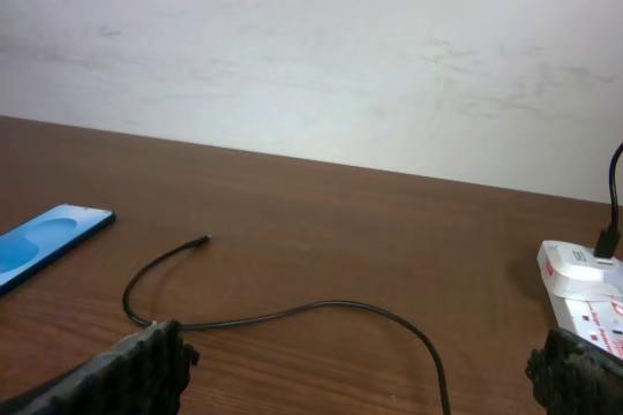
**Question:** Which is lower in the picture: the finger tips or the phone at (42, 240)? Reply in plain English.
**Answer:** In the picture, the finger tips appear lower than the phone at (42, 240).

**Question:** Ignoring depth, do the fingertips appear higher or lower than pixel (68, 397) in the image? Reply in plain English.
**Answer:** In the image, the fingertips appear higher than pixel (68, 397).

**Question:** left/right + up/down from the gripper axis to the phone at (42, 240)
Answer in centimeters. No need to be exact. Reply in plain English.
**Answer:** Shift 34 cm left and 12 cm down.

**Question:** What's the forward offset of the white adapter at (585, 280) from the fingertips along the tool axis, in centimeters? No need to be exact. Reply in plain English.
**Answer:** Close to 20 cm.

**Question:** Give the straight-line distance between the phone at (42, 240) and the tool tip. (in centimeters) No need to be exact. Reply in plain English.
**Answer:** The phone at (42, 240) is 45 cm away.

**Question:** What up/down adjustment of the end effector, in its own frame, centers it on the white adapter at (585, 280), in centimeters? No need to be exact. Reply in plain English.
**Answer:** The gripper should go 13 cm down.

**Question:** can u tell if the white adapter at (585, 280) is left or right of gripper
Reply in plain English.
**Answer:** Right.

